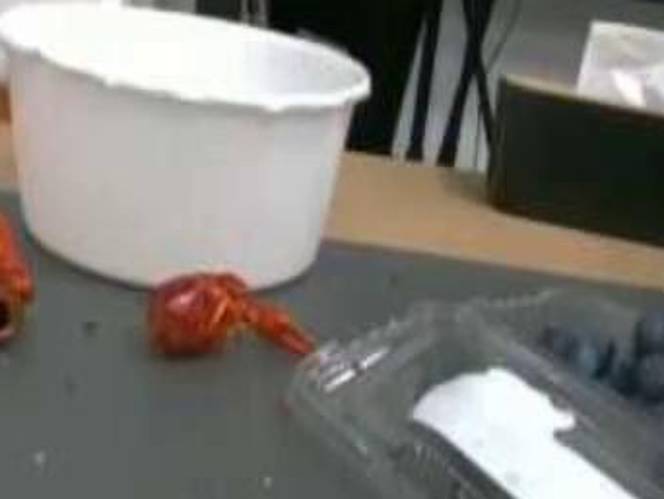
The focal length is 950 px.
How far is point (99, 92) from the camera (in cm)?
48.4
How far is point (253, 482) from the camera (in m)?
0.384
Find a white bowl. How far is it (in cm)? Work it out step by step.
Position in the image: (179, 138)
Endpoints: (15, 128), (334, 173)
Size in pixels = √((334 − 15)² + (173 − 128)²) = 322 px
Physical size ≈ 18.0 cm
Depth = focal length × physical size / size in pixels = 950 × 18.0 / 322 = 53.1 cm
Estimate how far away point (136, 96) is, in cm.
47.9
